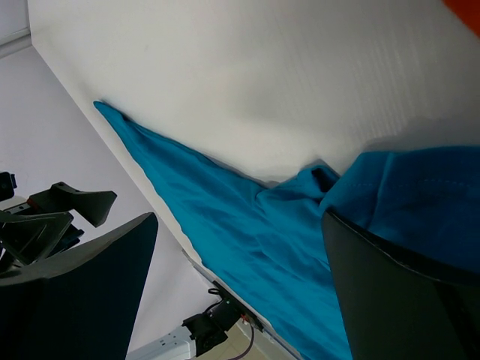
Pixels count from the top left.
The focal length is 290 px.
### Would moving the gripper 5.3cm in its pointing direction leave it still before the cloth at <256, 234>?
yes

### Would you say the cloth at <256, 234> is left or right of the gripper? Answer in a sentence.
To bring the tool in line with the cloth at <256, 234>, nudge it right.

